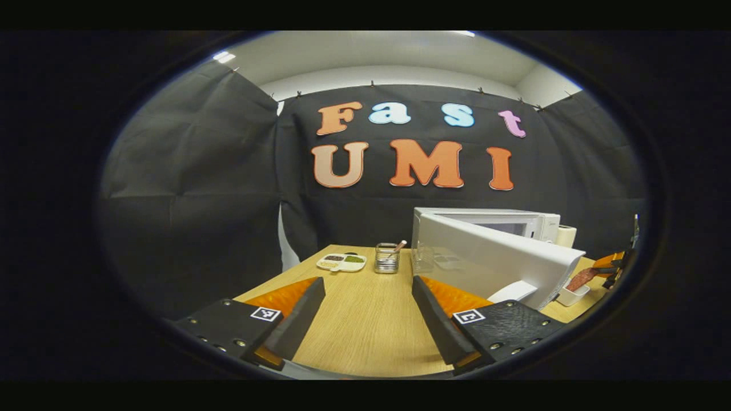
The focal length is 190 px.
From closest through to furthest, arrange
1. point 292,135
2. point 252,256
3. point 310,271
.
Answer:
point 310,271 → point 252,256 → point 292,135

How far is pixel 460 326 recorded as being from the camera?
0.225 ft

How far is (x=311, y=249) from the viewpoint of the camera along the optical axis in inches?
43.46

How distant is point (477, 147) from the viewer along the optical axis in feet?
2.635

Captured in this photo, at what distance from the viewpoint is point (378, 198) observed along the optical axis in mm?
953

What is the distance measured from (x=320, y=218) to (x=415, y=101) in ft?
3.175

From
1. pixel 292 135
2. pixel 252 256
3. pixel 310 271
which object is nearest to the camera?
pixel 310 271

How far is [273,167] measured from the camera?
1.044 m

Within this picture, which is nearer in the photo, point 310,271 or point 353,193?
point 310,271

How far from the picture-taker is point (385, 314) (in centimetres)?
35.4

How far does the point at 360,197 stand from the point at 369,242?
285mm

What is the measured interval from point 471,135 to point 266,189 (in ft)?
4.032

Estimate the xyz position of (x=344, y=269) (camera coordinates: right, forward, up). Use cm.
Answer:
(-7.7, 61.0, -24.1)

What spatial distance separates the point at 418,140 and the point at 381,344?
3.209 ft

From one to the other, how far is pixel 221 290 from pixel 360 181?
0.975 meters

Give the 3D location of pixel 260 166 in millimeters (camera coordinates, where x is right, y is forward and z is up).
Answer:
(-624, 923, 282)

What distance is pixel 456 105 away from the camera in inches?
32.03

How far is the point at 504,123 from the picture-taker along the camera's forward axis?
0.758 metres

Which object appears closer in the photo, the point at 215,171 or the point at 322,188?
the point at 215,171

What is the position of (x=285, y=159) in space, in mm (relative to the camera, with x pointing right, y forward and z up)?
(-525, 1067, 366)

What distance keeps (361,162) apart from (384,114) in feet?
1.190

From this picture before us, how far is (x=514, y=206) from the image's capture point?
30.60 inches

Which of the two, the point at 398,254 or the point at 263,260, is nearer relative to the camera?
the point at 398,254
